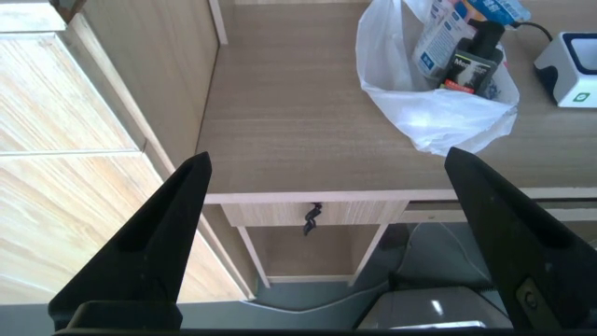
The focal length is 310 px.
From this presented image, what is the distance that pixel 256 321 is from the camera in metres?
0.979

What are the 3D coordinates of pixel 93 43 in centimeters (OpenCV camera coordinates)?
(-15.3, -10.0, 23.1)

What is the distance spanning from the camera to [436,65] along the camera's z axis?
0.506 meters

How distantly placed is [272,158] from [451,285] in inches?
34.85

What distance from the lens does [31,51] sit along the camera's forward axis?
0.710ft

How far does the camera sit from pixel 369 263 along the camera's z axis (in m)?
1.070

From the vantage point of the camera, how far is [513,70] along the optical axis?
21.69 inches

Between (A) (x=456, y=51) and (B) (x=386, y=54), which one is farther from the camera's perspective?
(B) (x=386, y=54)

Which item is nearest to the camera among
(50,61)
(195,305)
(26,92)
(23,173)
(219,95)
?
(50,61)

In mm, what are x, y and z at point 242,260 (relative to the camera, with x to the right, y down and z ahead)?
(-140, 215, 794)

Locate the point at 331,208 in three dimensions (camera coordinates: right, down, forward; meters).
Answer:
(0.052, 0.050, 0.482)

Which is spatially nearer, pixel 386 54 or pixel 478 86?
pixel 478 86

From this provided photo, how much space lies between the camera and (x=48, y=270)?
2.110 feet

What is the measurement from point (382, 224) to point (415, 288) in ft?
1.831

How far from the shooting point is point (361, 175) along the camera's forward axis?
16.78 inches

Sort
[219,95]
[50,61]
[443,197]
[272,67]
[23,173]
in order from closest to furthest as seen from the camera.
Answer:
[50,61] < [23,173] < [443,197] < [219,95] < [272,67]

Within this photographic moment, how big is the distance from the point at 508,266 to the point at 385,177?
0.338m

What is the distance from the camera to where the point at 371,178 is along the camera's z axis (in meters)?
0.422

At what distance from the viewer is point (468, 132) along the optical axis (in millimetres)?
412

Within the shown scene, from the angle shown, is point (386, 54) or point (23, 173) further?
point (386, 54)

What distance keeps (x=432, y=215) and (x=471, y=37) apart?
27.6cm

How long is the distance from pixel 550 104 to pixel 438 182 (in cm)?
27.0

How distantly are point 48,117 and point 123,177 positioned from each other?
102 millimetres
